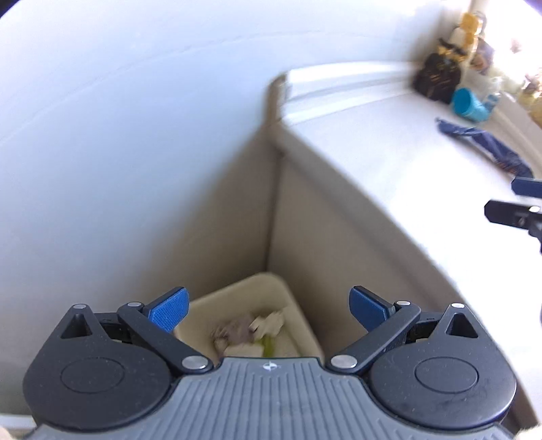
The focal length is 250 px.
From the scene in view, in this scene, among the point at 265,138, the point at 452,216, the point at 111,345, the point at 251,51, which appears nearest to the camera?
the point at 111,345

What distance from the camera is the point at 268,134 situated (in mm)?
315

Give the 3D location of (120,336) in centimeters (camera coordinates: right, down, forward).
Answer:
(-5.7, 4.1, 7.7)

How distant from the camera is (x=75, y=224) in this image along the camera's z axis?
21.1 centimetres

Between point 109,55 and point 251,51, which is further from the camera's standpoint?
point 251,51

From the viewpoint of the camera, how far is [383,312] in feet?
0.303

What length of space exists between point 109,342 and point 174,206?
260 millimetres

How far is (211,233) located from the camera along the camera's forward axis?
1.304ft

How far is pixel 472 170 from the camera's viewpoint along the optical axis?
31.0 centimetres

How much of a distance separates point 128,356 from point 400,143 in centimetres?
38.0

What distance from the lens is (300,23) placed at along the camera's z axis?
204mm

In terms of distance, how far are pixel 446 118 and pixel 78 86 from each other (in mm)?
619

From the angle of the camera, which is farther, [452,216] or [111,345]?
[452,216]

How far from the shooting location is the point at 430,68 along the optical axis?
1.142ft

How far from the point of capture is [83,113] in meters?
0.147

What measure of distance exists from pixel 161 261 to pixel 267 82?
0.295 metres

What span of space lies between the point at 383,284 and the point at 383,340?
0.212 metres

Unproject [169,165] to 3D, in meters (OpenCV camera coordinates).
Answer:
(-0.108, -0.071, 0.253)

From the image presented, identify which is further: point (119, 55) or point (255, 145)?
point (255, 145)

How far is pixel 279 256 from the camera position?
1.585 ft

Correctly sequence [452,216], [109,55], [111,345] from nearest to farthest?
[111,345] < [109,55] < [452,216]

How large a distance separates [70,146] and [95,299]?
252 millimetres

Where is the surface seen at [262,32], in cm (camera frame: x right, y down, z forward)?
(-0.6, -19.9, 19.3)
